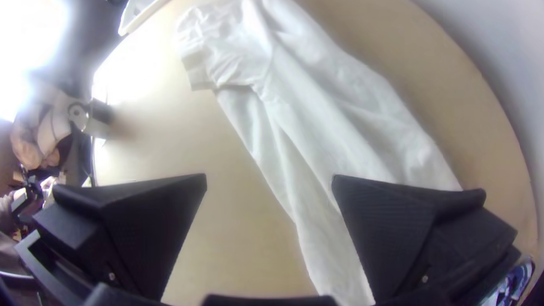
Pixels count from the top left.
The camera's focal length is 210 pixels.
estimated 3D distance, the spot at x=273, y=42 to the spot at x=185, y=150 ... 19.6 centimetres
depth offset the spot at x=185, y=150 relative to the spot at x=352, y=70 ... 8.5 centimetres
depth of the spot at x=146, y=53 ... 37.1 centimetres
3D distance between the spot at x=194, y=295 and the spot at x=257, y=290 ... 11.0 centimetres
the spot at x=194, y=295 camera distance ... 24.6 centimetres
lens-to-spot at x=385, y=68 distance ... 22.8 centimetres
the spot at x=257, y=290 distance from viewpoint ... 22.7 centimetres
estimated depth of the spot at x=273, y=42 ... 22.5 centimetres
